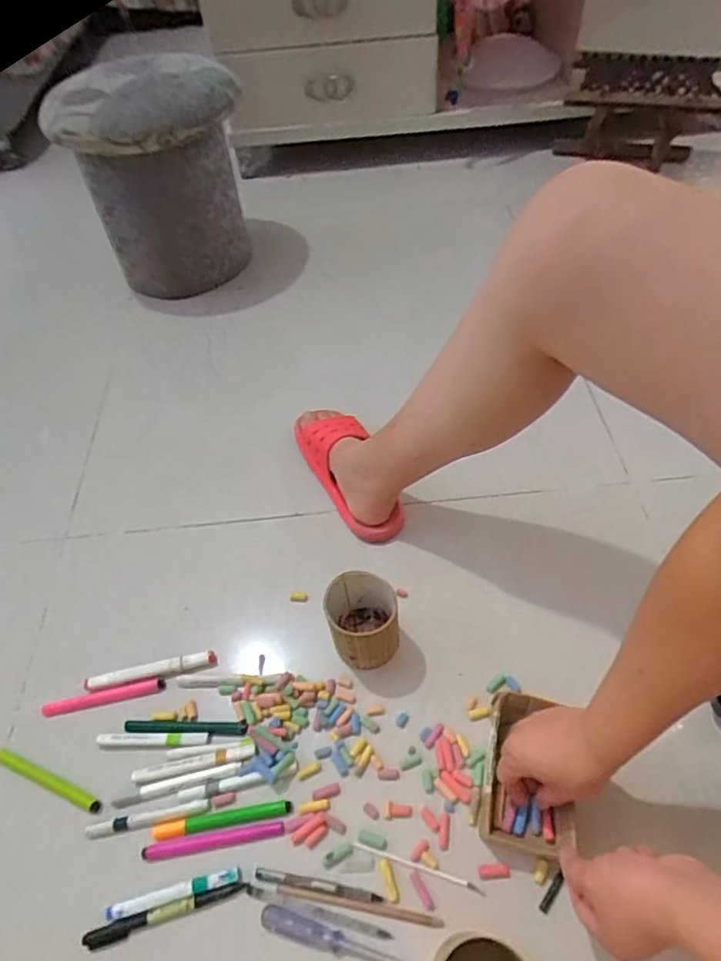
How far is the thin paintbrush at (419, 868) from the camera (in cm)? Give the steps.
Opposite edges: (352, 843), (481, 891)
Real size across the line of sight ~ 13.3 cm
Size in pixels = sqrt((481 - 352)**2 + (891 - 843)**2) = 138 px
Focal length ~ 570 px
Depth = focal length * real size / size in pixels = 570 * 13.3 / 138 = 54.9 cm
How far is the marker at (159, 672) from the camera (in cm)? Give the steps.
Opposite edges: (84, 685), (217, 658)
Real size across the line of sight ~ 16.1 cm
Size in pixels = sqrt((217 - 84)**2 + (685 - 658)**2) = 136 px
Depth = focal length * real size / size in pixels = 570 * 16.1 / 136 = 67.5 cm
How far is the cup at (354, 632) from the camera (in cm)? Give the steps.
Opposite edges: (361, 570), (361, 671)
Real size across the line of sight ~ 11.3 cm
Size in pixels = 671 - 570 = 101 px
Depth = focal length * real size / size in pixels = 570 * 11.3 / 101 = 63.8 cm
